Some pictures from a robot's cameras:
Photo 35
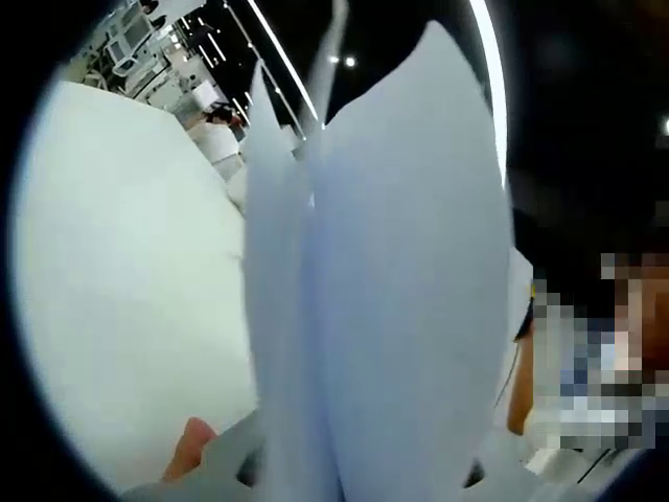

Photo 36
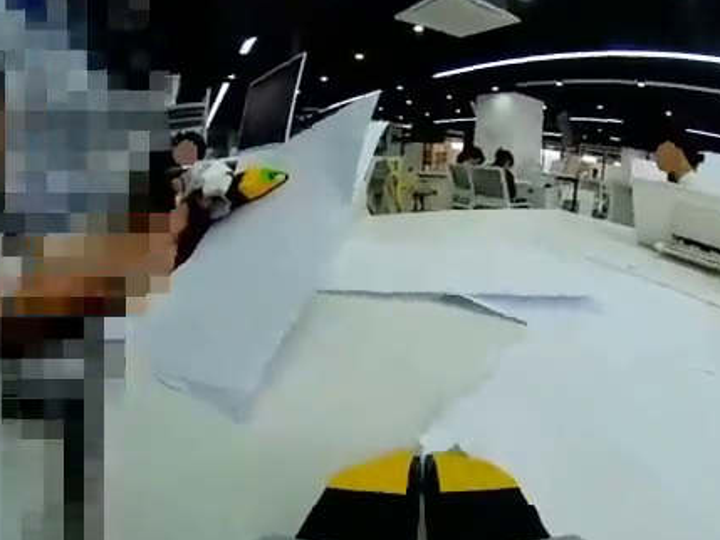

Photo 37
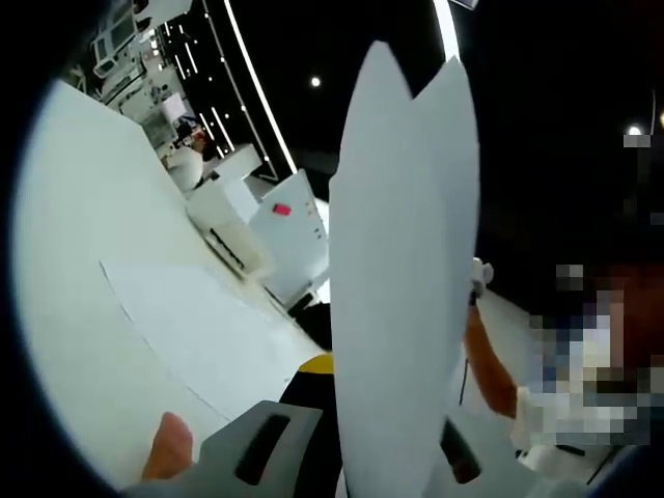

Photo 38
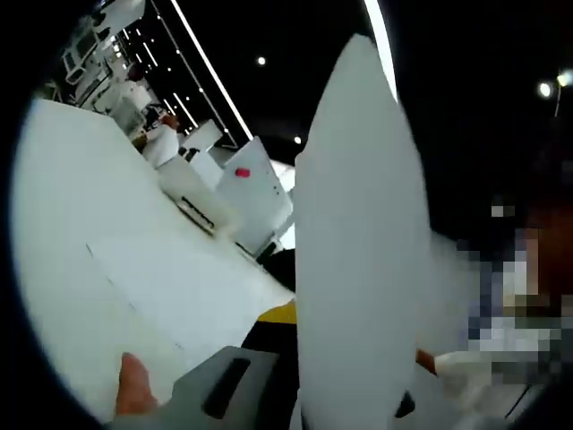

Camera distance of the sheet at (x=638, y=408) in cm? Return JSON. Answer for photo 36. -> {"result_cm": 13.5}
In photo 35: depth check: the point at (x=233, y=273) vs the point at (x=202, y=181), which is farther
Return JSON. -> {"result": "point at (x=202, y=181)"}
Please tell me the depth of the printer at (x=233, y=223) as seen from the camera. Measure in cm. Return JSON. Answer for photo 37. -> {"result_cm": 67.4}
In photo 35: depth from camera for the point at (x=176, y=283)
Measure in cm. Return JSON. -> {"result_cm": 12.3}
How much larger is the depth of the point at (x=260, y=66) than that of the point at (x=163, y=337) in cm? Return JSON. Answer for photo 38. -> {"result_cm": 230.3}
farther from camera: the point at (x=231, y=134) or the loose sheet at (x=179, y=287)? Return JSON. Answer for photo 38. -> {"result": "point at (x=231, y=134)"}
